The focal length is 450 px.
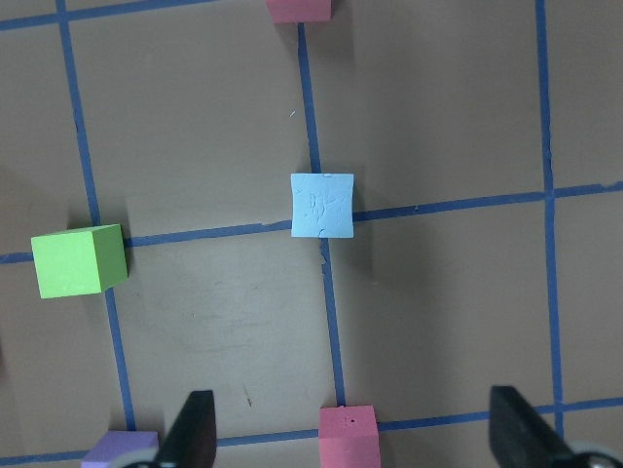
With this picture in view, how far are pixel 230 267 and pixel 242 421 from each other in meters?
0.178

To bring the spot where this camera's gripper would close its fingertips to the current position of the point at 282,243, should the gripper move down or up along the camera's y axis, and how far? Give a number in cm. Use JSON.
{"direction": "up", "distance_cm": 4.9}

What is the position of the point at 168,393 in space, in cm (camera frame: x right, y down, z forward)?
(-16.5, 17.8, 51.2)

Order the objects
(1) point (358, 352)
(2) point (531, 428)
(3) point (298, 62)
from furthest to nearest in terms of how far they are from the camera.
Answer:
(1) point (358, 352) → (3) point (298, 62) → (2) point (531, 428)

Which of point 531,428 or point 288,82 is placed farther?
point 288,82

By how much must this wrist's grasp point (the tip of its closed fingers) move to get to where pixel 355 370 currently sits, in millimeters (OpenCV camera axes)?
(34, 93, 344)

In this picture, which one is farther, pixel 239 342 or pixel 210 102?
pixel 239 342

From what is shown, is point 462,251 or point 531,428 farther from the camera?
point 462,251

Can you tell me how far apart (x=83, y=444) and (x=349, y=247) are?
383 mm

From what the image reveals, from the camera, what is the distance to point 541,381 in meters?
0.501

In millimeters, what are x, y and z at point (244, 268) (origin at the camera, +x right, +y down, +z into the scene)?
(-76, 36, 493)

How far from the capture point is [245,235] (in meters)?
0.488

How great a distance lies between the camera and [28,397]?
20.25 inches

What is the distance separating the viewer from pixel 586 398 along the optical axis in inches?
19.77

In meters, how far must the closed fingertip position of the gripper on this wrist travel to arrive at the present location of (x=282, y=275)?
0.336

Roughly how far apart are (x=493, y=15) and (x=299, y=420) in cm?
47.9

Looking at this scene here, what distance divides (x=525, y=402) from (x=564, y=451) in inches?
0.84

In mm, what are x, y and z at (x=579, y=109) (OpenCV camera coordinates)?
(274, -130, 465)

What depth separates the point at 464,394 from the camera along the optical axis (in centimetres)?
50.5

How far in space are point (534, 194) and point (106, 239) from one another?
446 millimetres

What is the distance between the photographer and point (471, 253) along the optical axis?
485 millimetres

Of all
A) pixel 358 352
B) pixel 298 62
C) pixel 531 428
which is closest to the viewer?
pixel 531 428

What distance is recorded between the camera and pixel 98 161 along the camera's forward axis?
0.481 m

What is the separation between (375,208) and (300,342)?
170mm

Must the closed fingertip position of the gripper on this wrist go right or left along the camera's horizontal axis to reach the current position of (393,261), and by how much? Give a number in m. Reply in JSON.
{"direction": "right", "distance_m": 0.074}

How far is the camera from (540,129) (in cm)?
46.8

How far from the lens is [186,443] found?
116 mm
